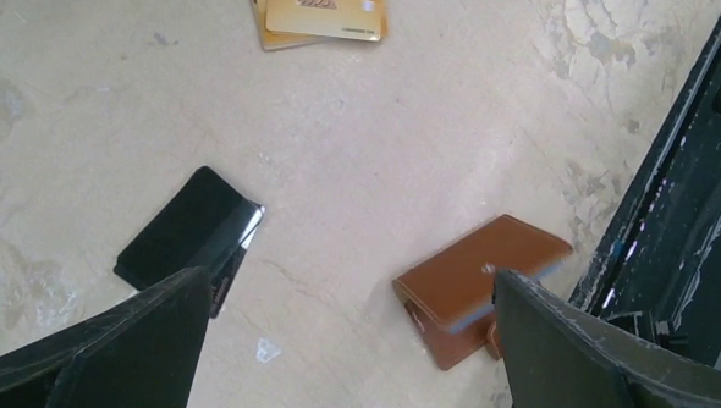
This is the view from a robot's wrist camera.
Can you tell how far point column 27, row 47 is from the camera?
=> 0.362 m
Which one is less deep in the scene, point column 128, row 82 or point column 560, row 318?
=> point column 560, row 318
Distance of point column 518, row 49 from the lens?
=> 0.434 m
